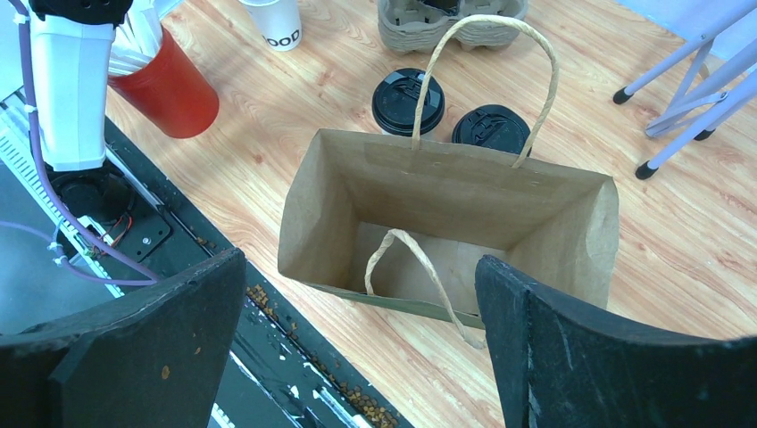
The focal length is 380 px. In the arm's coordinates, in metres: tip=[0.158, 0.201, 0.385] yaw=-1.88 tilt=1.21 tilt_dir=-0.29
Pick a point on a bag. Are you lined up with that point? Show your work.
Bag: pixel (471, 201)
Where the gripper would land, going straight down: (388, 317)
Offset right in the image ≈ 0.085 m
Offset up in the image ≈ 0.093 m
Image right, in the arm's axes = (cos(yaw), sin(yaw)) = (cos(-1.88), sin(-1.88)) = (-0.304, -0.953)
Image up, in the arm's axes = (-sin(yaw), cos(yaw)) = (0.953, -0.304)
Move = offset right × image right + offset up × image up = 0.085 × (-0.304, -0.953) + 0.093 × (0.953, -0.304) = (0.063, -0.109) m
Target = tip + move = (0.158, 0.201) + (0.063, -0.109) = (0.221, 0.092) m
Distance to move = √(0.063² + (-0.109)²) = 0.126 m
Lined up (within 0.02 m)? 0.126 ≥ 0.02, so no
